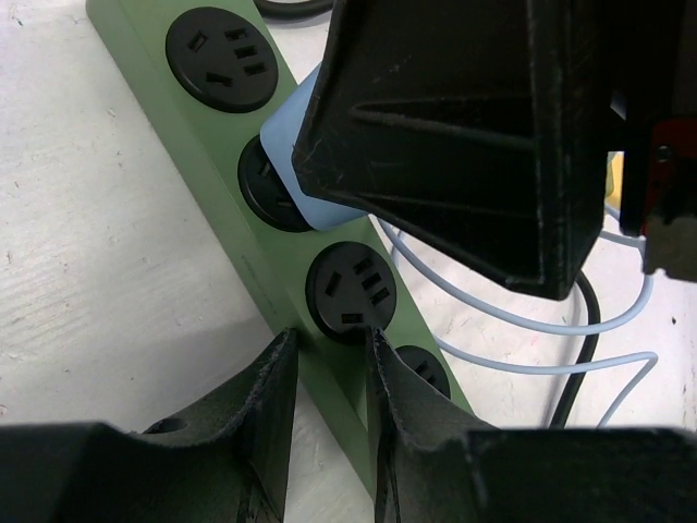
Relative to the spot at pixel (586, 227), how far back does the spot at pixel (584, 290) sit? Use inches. 8.2 inches
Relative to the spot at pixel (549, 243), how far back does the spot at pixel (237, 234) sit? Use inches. 3.1 inches
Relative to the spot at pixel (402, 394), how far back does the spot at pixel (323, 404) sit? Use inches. 2.7 inches
